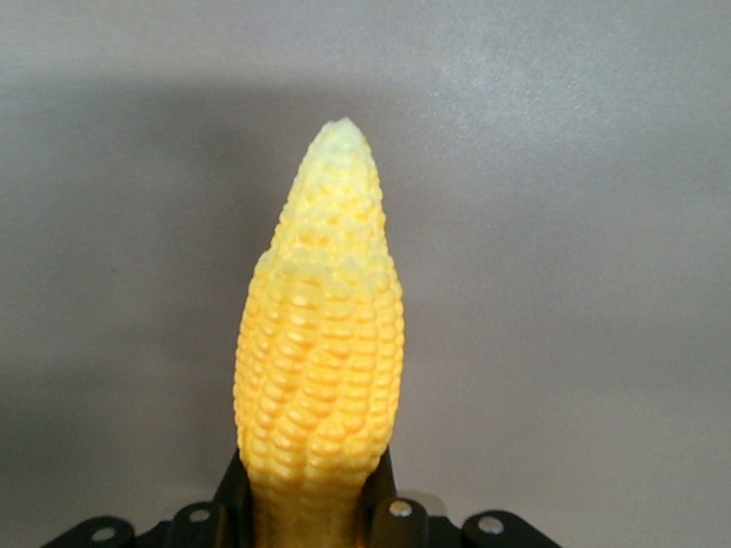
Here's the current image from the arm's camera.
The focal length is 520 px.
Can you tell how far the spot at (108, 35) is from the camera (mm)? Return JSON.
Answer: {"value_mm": 212}
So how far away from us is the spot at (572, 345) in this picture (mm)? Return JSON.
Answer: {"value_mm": 256}
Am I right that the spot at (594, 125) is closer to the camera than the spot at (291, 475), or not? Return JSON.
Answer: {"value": false}
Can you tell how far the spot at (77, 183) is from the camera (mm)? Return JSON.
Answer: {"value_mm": 231}
